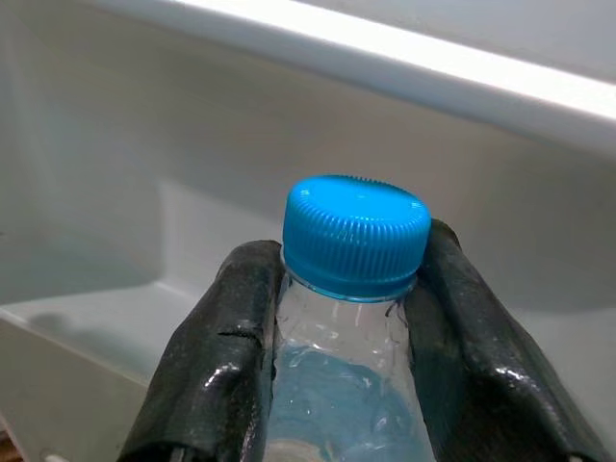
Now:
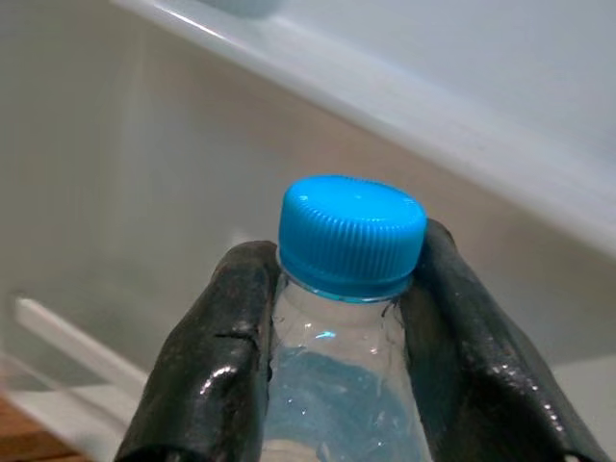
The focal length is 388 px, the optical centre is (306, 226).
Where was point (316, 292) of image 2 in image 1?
moved
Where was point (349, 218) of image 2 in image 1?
moved
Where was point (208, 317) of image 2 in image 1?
on the gripper
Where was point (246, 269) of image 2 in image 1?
on the gripper
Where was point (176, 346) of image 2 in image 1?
on the gripper
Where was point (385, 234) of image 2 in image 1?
moved
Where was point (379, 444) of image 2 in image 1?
moved
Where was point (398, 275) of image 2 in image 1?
on the gripper
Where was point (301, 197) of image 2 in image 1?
moved
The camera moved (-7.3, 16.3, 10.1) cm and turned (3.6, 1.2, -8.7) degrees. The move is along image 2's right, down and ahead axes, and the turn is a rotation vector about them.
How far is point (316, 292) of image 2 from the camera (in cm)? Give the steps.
In image 1: it moved, so can't triangulate
Depth by eye: about 7.4 cm
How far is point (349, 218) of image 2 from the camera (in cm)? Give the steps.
In image 1: it moved, so can't triangulate
Depth by eye: about 6.8 cm
